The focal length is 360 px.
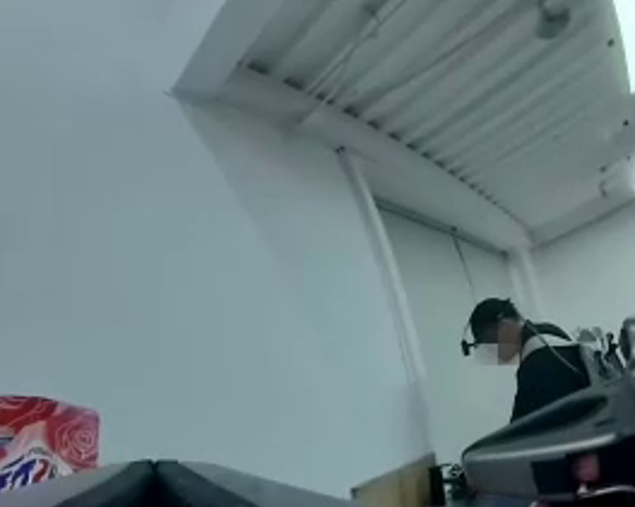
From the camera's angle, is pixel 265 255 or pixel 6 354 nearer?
pixel 6 354

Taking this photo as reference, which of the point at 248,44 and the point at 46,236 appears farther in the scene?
the point at 248,44

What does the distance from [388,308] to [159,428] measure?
1409mm

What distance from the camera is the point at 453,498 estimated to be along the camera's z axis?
5.345 feet

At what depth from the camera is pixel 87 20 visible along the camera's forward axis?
135.7cm

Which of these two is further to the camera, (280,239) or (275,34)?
(275,34)

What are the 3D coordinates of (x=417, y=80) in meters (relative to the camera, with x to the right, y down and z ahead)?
(0.681, -1.076, 2.404)

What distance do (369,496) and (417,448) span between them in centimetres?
49.3

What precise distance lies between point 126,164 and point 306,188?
975 millimetres

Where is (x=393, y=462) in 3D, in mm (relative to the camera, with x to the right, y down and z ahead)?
(393, 901, 1583)

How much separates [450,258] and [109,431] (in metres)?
3.293

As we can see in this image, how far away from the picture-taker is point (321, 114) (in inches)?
87.65

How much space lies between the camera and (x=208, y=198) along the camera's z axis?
137.6 cm

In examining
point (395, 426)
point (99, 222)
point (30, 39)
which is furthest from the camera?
point (395, 426)

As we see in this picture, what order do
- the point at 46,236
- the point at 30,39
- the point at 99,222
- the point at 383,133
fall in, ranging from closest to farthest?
the point at 46,236 → the point at 99,222 → the point at 30,39 → the point at 383,133

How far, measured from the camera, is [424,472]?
1677 mm

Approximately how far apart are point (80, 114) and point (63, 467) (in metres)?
1.233

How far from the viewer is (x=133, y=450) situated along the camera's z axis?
0.790 metres

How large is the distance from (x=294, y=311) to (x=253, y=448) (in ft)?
1.835

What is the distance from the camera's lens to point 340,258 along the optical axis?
6.151ft

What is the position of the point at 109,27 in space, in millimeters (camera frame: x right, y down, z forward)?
(-885, -1144, 1432)

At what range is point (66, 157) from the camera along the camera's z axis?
0.986 meters

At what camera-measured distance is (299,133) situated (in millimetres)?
2135
